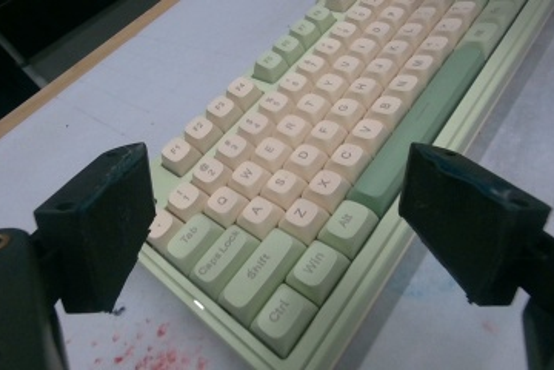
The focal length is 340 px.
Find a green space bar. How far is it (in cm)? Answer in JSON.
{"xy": [376, 188], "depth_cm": 14.8}
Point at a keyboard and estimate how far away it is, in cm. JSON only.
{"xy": [280, 235], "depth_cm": 14.6}
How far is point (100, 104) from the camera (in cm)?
32.9
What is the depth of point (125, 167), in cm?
8.8
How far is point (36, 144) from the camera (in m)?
0.32
